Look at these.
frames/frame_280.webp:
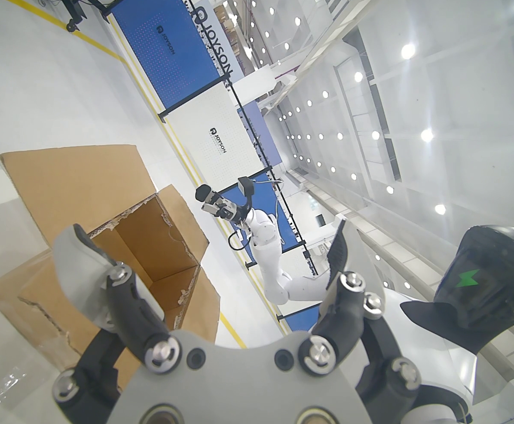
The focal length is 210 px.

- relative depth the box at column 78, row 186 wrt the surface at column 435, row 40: -2.96 metres
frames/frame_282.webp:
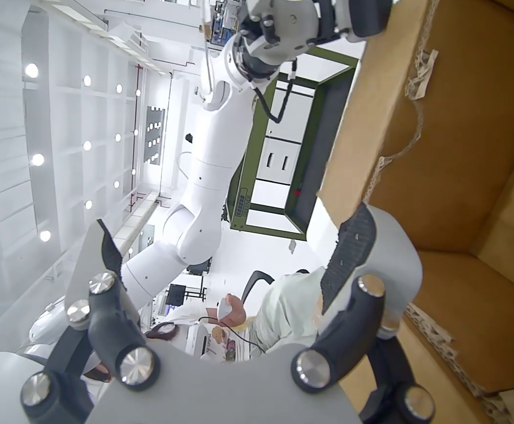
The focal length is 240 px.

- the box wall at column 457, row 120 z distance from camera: 0.21 metres
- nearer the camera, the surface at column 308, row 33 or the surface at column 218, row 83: The surface at column 308, row 33
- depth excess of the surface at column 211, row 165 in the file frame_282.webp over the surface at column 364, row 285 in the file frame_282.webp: 0.30 metres
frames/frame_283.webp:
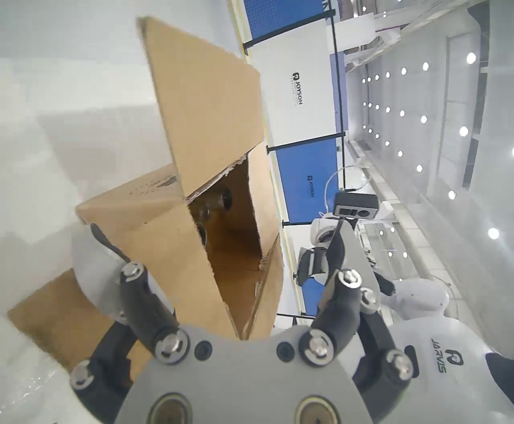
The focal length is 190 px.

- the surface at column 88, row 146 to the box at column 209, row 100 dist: 0.18 metres
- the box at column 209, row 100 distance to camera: 0.17 metres
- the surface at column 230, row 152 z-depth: 0.23 metres
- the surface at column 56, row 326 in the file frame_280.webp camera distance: 0.24 metres
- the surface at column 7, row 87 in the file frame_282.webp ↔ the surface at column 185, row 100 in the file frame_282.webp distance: 3.63 metres
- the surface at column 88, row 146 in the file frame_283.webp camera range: 0.23 metres
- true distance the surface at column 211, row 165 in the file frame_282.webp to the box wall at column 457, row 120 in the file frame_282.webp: 0.30 metres
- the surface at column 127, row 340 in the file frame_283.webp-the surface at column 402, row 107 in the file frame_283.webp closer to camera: The surface at column 127, row 340 in the file frame_283.webp
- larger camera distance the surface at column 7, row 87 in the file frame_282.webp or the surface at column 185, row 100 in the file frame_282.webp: The surface at column 185, row 100 in the file frame_282.webp
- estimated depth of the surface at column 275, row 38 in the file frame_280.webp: 6.12 metres
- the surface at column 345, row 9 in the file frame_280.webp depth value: 3.75 metres
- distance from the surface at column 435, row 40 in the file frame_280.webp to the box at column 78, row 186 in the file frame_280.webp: 5.16 metres
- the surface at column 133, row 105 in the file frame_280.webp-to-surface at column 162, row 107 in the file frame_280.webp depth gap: 0.56 metres
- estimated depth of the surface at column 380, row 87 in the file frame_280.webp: 4.57 metres
